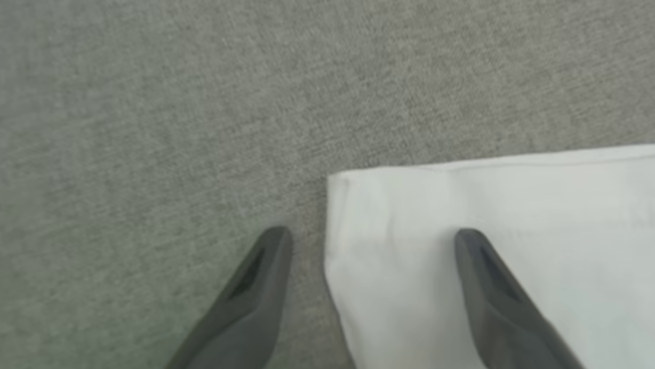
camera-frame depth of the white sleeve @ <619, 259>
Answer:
Approximately 98 mm.
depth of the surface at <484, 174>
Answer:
Approximately 107 mm.
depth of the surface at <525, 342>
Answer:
Approximately 67 mm.
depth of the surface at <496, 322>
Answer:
Approximately 73 mm.
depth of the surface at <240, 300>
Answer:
Approximately 82 mm.
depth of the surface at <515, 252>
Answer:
Approximately 101 mm.
